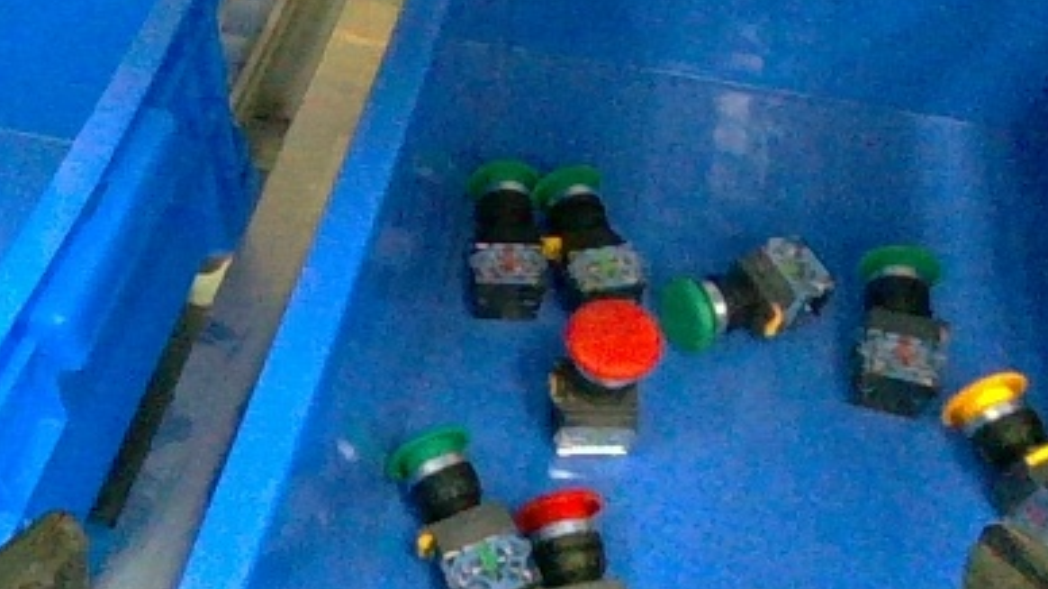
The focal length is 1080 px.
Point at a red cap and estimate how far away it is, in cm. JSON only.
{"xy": [611, 339], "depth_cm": 45.0}
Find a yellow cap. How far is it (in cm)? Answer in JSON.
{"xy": [987, 398], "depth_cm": 48.4}
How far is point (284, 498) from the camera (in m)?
0.29
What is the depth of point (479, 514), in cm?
44.0
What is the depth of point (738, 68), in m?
0.65
